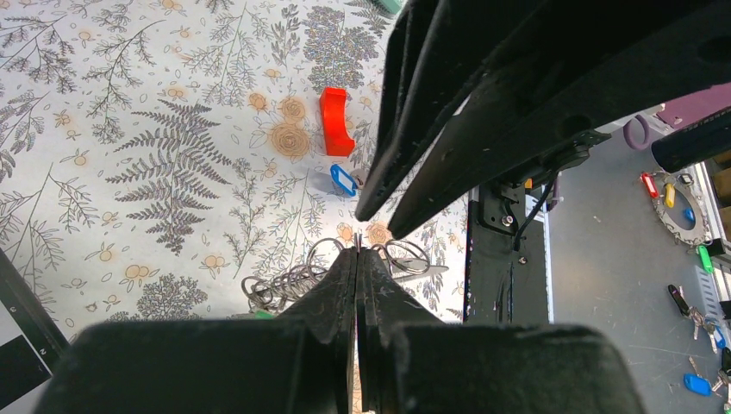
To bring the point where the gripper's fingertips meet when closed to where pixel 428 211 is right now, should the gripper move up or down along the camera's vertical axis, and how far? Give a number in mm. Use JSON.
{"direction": "up", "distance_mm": 18}

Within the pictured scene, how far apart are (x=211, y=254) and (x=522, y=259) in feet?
1.199

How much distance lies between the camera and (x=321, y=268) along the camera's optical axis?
36.6cm

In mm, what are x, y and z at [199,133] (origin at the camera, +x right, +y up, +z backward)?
(-166, 77, -366)

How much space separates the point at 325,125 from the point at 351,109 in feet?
0.169

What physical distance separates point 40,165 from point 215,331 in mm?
375

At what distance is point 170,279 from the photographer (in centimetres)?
31.0

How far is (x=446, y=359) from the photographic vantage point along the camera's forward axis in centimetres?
3.1

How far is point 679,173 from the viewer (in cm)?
71.6

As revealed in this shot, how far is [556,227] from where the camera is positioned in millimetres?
522

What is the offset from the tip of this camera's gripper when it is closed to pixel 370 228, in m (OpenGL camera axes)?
(0.005, -0.001, -0.255)

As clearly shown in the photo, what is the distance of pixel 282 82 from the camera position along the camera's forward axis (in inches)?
16.81

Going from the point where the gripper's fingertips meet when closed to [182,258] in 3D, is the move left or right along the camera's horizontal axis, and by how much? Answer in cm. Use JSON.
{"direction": "left", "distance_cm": 15.8}

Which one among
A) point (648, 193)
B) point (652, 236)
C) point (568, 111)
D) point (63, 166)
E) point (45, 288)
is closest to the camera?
point (568, 111)

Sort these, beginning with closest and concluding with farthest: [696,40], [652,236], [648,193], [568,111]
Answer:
1. [696,40]
2. [568,111]
3. [652,236]
4. [648,193]

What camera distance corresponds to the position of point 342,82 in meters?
0.464

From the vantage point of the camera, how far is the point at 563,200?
0.548 meters

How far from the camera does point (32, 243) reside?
28.2 centimetres

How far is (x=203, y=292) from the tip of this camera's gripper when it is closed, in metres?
0.223

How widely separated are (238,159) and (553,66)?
1.089 feet

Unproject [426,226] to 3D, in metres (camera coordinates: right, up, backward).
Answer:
(0.069, -0.018, -0.435)

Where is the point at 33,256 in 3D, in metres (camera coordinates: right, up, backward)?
(-0.254, -0.035, -0.279)

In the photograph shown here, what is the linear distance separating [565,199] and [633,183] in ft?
0.636

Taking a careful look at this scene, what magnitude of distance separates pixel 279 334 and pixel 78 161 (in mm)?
373

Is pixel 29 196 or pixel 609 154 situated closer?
pixel 29 196

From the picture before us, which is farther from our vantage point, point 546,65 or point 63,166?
point 63,166
